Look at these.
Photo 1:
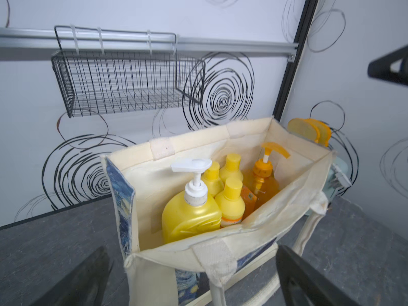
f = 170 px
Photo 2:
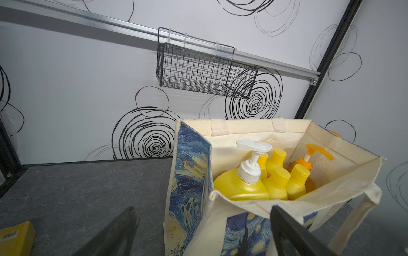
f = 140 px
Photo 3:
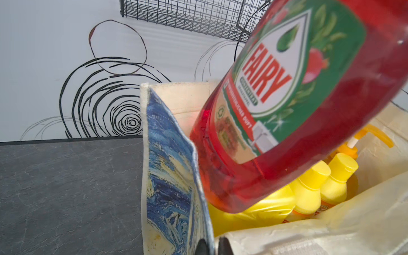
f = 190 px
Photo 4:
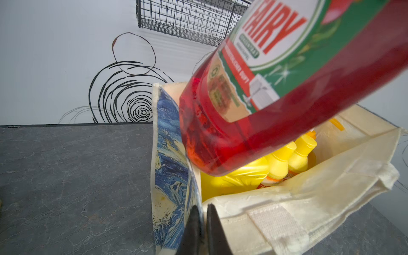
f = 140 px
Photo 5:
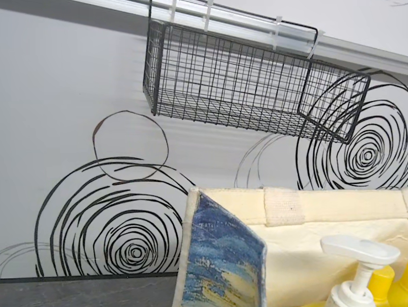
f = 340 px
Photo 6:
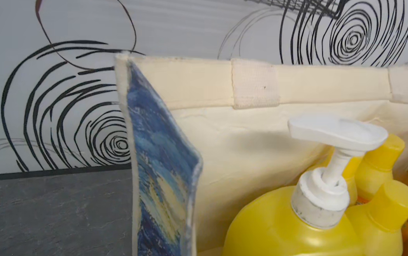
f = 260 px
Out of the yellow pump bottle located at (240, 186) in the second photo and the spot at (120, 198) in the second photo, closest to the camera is the yellow pump bottle located at (240, 186) in the second photo.
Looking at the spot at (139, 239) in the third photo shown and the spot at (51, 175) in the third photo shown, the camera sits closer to the spot at (139, 239) in the third photo shown.
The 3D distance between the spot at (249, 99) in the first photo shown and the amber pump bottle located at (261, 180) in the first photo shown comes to 45.7 cm.
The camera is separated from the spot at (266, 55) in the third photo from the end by 6.5 cm.
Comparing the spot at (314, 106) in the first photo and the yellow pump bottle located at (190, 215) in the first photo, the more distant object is the spot at (314, 106) in the first photo.
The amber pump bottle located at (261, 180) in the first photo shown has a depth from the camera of 36.3 cm.
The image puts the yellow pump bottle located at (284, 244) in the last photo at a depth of 15.5 cm.
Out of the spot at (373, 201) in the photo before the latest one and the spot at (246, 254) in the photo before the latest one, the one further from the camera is the spot at (373, 201) in the photo before the latest one.
